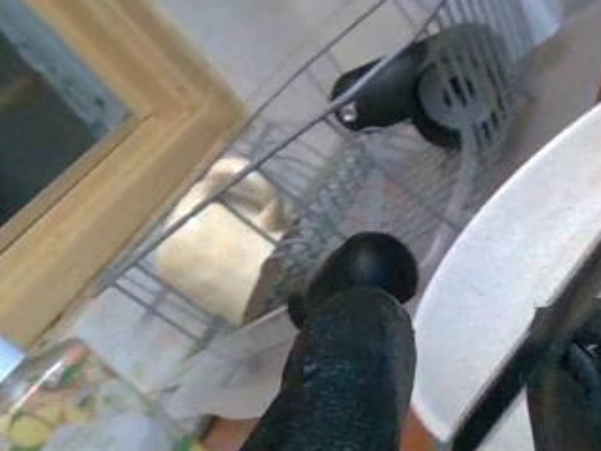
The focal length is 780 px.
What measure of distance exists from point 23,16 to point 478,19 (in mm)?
393

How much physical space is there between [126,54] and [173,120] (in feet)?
0.239

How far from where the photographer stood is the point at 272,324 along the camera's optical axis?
1.516 ft

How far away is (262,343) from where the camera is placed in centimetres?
47.1

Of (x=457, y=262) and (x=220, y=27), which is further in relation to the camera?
(x=220, y=27)

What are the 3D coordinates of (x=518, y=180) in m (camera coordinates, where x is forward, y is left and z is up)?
(0.271, -0.079, 0.016)

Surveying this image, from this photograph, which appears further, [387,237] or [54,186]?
[54,186]

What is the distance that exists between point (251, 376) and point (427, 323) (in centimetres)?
25.0

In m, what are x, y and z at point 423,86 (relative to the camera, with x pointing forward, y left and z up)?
(0.490, -0.080, 0.089)

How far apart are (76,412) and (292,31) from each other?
0.542 meters

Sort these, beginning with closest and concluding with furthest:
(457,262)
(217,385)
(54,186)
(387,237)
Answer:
(457,262) → (387,237) → (217,385) → (54,186)

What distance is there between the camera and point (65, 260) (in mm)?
568

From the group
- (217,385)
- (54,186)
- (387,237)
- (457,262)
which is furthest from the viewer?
(54,186)

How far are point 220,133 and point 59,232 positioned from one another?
0.186 m

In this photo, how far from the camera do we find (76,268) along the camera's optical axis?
22.45 inches

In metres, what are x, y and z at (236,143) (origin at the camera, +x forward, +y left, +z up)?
(0.708, 0.056, 0.073)

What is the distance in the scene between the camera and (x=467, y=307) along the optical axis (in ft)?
0.814

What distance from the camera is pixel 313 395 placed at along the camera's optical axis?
2.73 inches

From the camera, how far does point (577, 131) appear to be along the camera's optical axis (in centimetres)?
26.5

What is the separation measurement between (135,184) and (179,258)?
147mm

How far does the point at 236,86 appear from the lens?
74.8cm

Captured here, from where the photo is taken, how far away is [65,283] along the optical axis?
1.838ft
